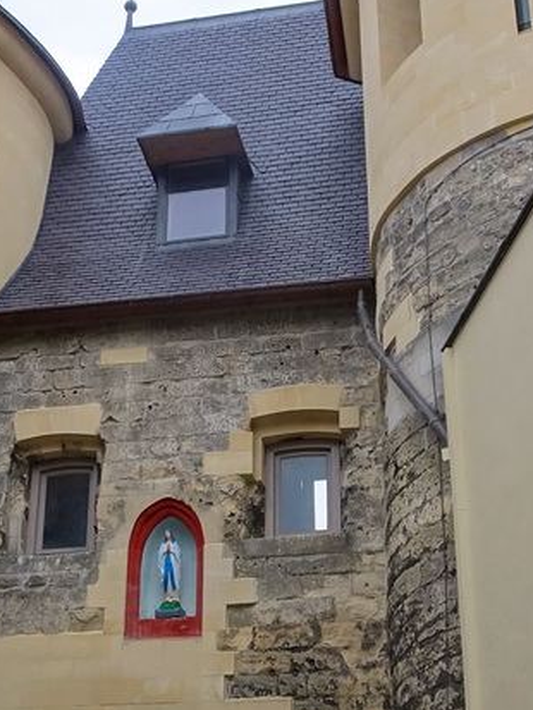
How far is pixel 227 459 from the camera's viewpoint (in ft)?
32.5

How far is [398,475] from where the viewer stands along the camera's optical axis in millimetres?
8602

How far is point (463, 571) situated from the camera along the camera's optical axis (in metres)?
6.01

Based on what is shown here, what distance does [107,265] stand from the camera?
11.4 m

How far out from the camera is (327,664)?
8.97 m

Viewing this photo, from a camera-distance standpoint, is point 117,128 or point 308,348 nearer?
point 308,348

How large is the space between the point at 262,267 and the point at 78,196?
2749 mm

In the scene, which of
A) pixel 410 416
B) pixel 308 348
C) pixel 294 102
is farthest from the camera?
pixel 294 102

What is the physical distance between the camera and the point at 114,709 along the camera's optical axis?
9102 millimetres

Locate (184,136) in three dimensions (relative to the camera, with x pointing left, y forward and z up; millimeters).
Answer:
(789, 11992, 2080)

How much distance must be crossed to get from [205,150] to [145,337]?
2.39m

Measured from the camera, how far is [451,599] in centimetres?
754

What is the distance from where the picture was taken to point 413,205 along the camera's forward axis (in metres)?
9.28

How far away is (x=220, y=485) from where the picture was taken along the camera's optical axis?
9.82 m

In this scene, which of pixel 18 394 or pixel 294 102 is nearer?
pixel 18 394

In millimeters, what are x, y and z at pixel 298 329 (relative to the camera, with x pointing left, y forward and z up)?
(-261, 10407, 208)

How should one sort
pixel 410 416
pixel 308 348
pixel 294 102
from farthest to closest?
pixel 294 102 > pixel 308 348 > pixel 410 416

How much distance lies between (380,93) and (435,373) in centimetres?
298

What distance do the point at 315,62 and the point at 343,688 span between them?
800 cm

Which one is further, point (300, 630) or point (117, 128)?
point (117, 128)

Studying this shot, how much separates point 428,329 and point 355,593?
212cm

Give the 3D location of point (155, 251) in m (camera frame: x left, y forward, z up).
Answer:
(1.03, 11.51, 0.95)

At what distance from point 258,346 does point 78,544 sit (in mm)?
2229
